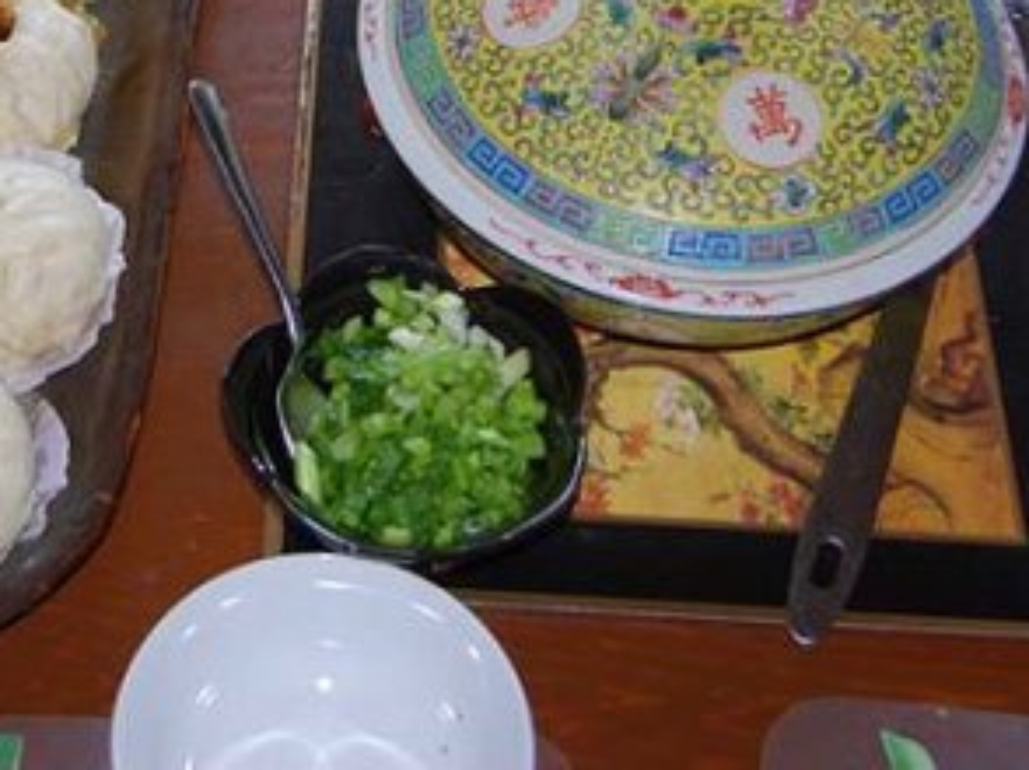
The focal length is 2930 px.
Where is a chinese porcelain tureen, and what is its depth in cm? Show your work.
Pixel: (687, 78)
Endpoints: (365, 1), (1016, 155)
Apparent size = sqrt((1016 - 365)**2 + (155 - 1)**2) = 669 px
True size ~ 22.7 cm
Distance = focal length * true size / apparent size = 2930 * 22.7 / 669 = 99.4 cm
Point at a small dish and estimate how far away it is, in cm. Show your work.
Pixel: (491, 316)
Endpoints: (225, 379), (582, 418)
Apparent size = sqrt((582 - 225)**2 + (418 - 379)**2) = 359 px
True size ~ 12.1 cm
Distance = focal length * true size / apparent size = 2930 * 12.1 / 359 = 98.8 cm
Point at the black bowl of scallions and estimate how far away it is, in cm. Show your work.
Pixel: (418, 414)
Endpoints: (225, 379), (582, 442)
Apparent size = sqrt((582 - 225)**2 + (442 - 379)**2) = 363 px
True size ~ 12.0 cm
Distance = focal length * true size / apparent size = 2930 * 12.0 / 363 = 96.9 cm
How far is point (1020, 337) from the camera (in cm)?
102.9
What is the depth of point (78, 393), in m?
0.99
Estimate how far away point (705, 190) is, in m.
0.97
